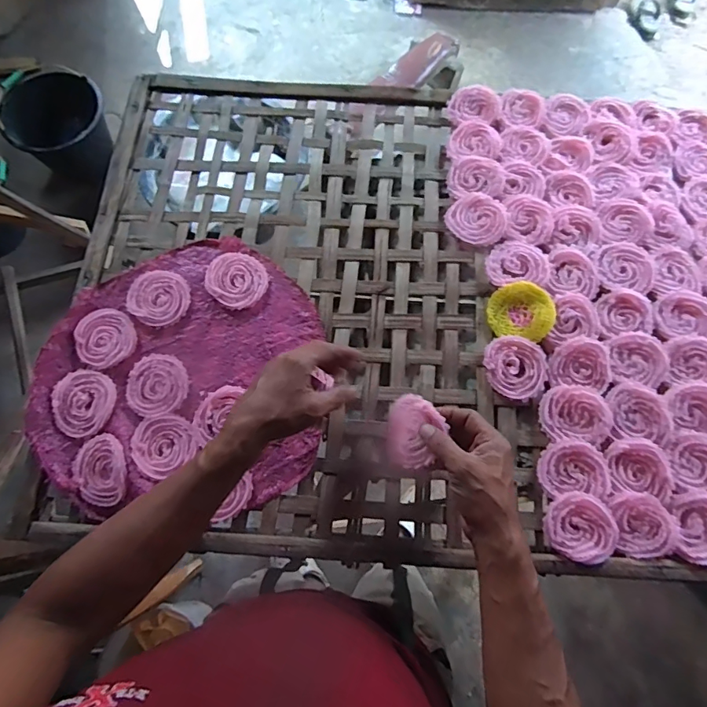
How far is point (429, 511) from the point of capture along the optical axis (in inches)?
20.35

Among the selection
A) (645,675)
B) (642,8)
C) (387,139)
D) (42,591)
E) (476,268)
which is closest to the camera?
(42,591)

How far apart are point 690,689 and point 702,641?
116 millimetres

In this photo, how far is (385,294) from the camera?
1.936 feet

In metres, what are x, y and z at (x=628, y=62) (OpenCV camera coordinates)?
(1.071, -1.132, 1.820)

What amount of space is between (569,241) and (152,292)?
1.741ft

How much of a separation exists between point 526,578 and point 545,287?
33.7 centimetres

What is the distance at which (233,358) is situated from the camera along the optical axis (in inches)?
22.27

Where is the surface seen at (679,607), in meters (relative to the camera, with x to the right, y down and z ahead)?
(0.840, 0.656, 1.208)

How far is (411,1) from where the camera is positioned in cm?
183.3

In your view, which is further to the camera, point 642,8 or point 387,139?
point 642,8

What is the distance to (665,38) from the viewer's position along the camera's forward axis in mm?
1836

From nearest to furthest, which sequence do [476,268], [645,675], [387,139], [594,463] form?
[594,463]
[476,268]
[387,139]
[645,675]

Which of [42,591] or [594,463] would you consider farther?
[594,463]

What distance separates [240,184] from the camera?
0.642 metres

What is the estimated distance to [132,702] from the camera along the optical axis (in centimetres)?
26.2

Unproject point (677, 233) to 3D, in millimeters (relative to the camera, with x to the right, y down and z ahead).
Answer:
(417, -154, 603)

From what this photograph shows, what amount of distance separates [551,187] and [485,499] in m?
0.436

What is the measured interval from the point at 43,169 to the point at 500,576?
1.904 metres

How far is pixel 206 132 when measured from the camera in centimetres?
66.1

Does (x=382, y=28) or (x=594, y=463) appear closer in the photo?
(x=594, y=463)

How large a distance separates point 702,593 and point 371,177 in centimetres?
151.6

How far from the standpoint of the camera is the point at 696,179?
25.09 inches
